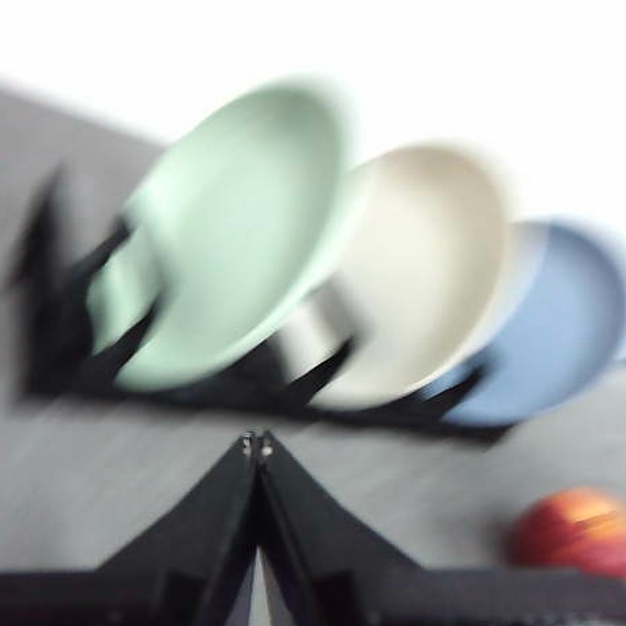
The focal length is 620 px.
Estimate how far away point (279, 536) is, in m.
0.095
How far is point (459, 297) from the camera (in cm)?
38.5
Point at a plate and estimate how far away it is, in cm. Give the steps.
Location: (568, 327)
Edge pixels: (521, 418), (588, 236)
Size in pixels = sqrt((588 - 521)^2 + (418 - 236)^2) = 194 px
Actual size: about 16.0 cm
Depth = focal length * actual size / size in pixels = 620 * 16.0 / 194 = 51.1 cm
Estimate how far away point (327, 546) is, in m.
0.084
